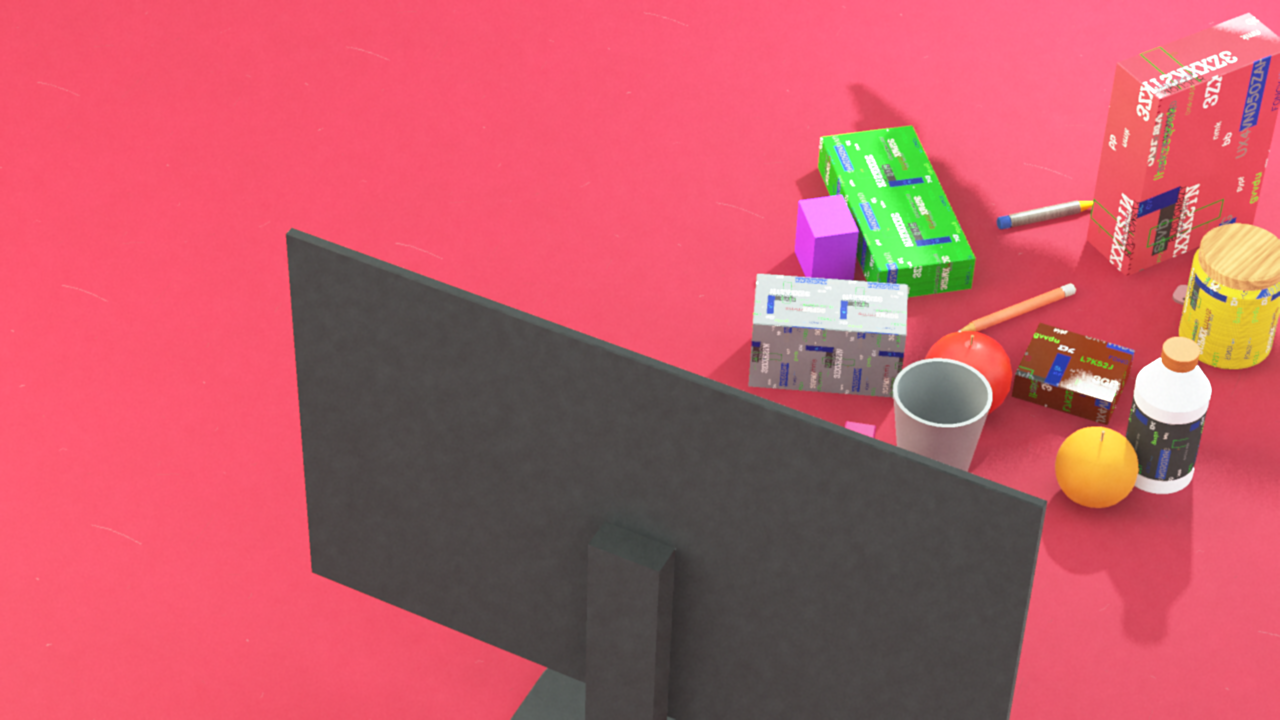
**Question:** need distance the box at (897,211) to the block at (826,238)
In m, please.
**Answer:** 0.09

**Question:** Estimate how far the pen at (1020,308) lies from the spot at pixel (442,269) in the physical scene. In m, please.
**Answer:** 0.52

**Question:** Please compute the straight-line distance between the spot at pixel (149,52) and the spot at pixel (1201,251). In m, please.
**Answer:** 1.05

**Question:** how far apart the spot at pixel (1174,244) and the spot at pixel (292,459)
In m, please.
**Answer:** 0.83

